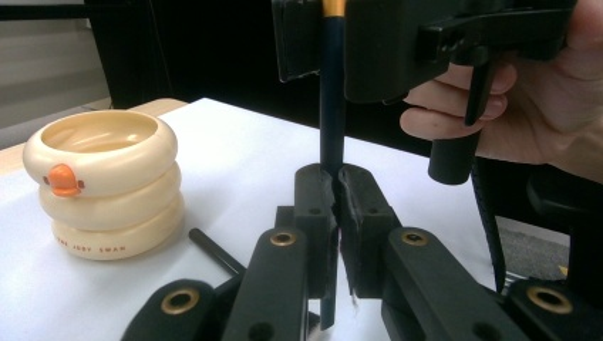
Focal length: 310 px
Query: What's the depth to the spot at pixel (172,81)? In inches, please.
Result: 54.2 in
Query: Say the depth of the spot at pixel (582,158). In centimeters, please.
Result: 20.8 cm
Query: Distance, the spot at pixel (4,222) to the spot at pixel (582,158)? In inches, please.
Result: 18.3 in
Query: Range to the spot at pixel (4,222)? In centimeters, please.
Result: 27.5 cm
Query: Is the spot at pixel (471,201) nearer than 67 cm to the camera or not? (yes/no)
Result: Yes
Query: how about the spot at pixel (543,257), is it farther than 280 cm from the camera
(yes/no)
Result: No
